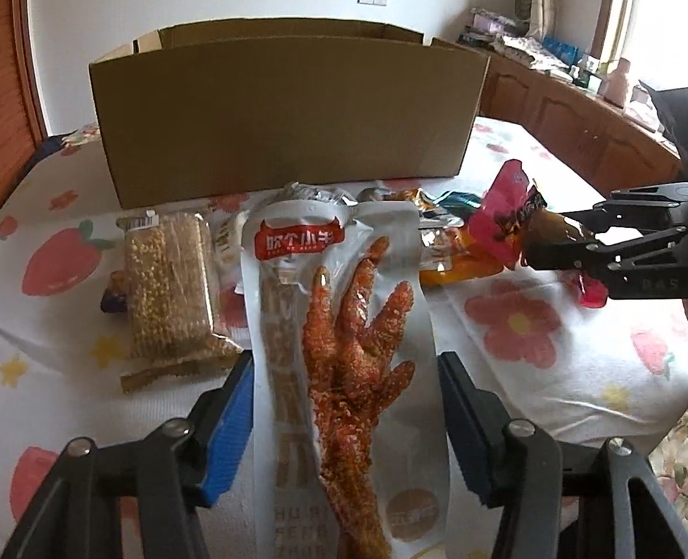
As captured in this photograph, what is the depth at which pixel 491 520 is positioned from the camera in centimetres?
11.3

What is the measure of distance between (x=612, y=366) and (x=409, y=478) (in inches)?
6.61

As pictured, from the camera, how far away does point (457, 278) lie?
0.688 ft

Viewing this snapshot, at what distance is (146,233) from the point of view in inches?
6.40

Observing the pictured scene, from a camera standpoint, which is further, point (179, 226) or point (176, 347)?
point (179, 226)

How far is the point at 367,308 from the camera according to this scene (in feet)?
0.407

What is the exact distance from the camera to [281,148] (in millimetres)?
248

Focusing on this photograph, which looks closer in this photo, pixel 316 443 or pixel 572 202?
pixel 316 443

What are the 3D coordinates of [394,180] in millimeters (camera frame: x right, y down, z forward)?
(44, -87, 301)

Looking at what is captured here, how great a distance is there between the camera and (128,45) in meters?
0.221

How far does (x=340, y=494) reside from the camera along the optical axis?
87 mm

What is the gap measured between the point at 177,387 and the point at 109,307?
0.205ft

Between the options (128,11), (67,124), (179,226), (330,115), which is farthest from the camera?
(67,124)

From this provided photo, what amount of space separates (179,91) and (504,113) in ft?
6.085

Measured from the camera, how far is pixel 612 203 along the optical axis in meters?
0.196

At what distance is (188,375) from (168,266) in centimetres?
5.3

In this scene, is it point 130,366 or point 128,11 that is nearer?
point 130,366

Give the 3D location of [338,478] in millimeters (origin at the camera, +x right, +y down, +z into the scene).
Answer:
(-2, 57, 90)

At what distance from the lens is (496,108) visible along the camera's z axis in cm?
163.3

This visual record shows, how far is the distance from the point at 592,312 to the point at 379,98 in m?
0.220

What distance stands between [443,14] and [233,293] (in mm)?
2238

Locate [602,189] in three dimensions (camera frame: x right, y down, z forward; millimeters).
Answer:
(1055, -357, 1130)

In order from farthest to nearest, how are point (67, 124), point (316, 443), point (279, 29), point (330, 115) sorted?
point (67, 124)
point (279, 29)
point (330, 115)
point (316, 443)
